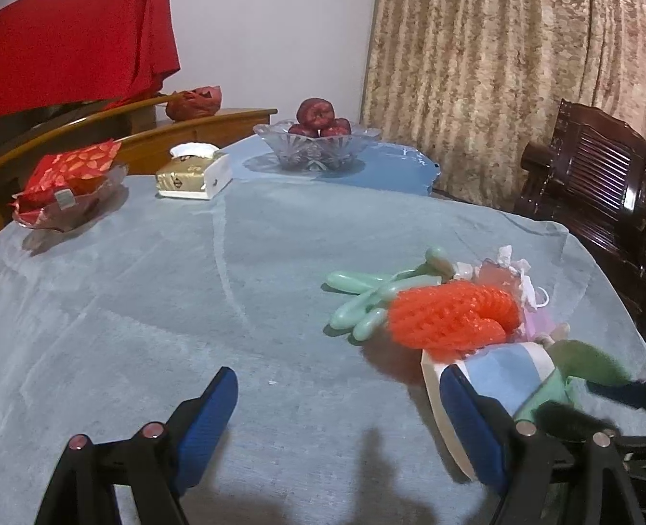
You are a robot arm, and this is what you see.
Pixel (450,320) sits 0.152 metres from the camera.
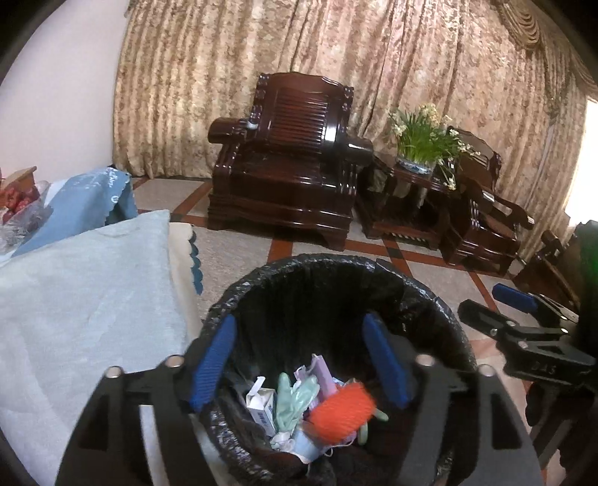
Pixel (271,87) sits 1.313 metres from the camera.
